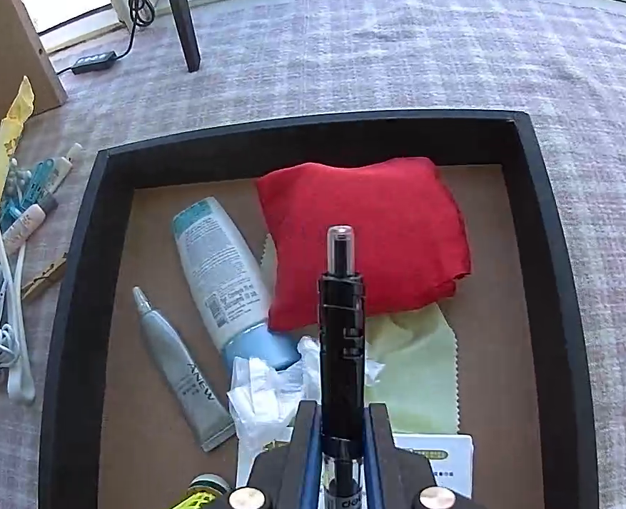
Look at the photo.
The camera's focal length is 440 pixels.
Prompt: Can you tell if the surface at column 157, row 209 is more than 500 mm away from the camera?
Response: No

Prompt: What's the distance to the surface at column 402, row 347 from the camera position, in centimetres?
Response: Roughly 24.7 cm

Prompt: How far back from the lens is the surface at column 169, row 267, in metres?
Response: Roughly 0.302 m

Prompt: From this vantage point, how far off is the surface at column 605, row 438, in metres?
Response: Roughly 0.208 m

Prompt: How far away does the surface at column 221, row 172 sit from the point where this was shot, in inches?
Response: Roughly 12.6 in

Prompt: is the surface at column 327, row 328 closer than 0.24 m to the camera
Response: Yes

